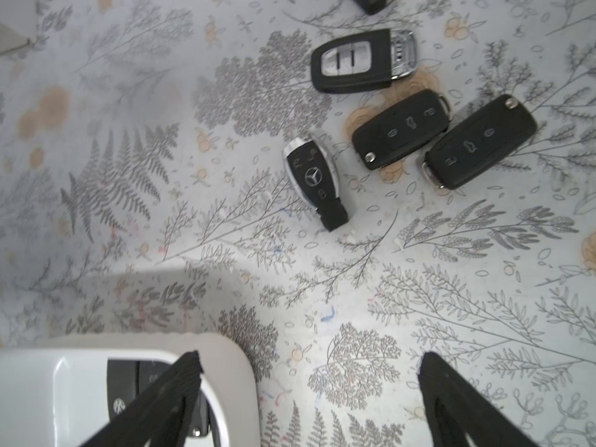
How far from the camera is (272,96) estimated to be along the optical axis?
0.715ft

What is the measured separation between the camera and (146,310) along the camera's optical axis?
9.59 inches

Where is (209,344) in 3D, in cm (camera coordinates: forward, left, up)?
(18.6, 6.4, -8.2)

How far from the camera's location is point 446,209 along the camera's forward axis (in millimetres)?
177

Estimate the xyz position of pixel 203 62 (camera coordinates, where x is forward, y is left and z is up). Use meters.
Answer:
(0.238, 0.087, 0.140)

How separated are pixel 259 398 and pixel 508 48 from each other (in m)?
0.313

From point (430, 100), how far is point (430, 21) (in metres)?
0.066

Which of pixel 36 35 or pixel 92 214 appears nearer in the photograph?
pixel 92 214

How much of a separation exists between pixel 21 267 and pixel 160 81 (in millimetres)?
248

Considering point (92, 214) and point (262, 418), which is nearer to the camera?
point (262, 418)

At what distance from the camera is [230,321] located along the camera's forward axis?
220mm

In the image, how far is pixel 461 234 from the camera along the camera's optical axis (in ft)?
0.571

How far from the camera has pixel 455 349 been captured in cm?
17.2

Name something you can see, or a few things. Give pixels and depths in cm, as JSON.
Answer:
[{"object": "silver-faced fob", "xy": [361, 60], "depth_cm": 18.5}]

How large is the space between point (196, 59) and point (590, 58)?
0.304 meters

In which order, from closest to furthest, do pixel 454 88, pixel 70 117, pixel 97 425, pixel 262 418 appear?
pixel 454 88 < pixel 262 418 < pixel 97 425 < pixel 70 117

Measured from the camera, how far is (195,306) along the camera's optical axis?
230 mm

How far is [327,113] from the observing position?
0.205 metres
